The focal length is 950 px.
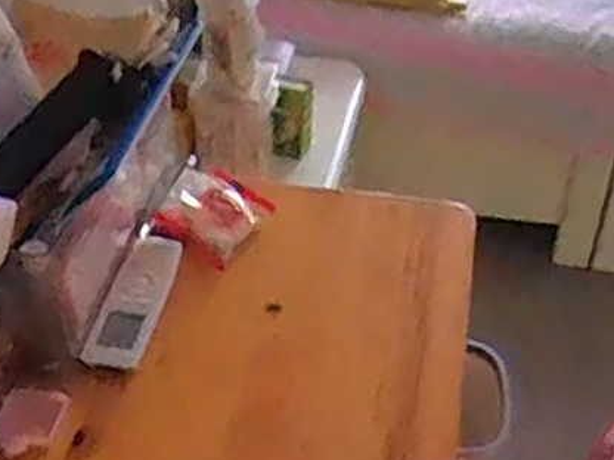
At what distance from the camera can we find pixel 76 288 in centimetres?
83.2

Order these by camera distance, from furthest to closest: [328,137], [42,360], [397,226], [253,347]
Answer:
[328,137] > [397,226] > [253,347] > [42,360]

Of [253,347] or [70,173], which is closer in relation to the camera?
[70,173]

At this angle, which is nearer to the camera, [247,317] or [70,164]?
[70,164]

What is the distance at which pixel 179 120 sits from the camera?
4.758ft

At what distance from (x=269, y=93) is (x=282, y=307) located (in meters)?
0.638

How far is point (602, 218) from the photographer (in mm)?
2040

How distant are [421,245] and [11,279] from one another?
0.392 meters

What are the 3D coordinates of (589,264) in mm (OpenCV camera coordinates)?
(660, 81, 2186)

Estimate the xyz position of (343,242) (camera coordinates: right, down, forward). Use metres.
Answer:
(0.037, 0.013, 0.964)

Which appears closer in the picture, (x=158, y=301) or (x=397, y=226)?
(x=158, y=301)

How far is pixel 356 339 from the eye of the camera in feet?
2.941

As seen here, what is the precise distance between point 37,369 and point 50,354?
16 mm

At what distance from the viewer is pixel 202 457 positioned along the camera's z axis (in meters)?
0.791

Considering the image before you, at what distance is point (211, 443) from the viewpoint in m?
0.810

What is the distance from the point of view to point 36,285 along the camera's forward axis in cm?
76.8

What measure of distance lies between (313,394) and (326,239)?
0.173 m

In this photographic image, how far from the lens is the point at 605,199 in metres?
1.995

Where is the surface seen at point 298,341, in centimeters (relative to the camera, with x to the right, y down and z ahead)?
(-0.8, 10.6, 89.8)

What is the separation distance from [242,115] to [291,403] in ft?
2.049

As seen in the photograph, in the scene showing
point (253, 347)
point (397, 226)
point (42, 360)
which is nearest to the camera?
point (42, 360)

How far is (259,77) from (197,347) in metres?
0.705

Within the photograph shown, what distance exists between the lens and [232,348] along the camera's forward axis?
0.885 m
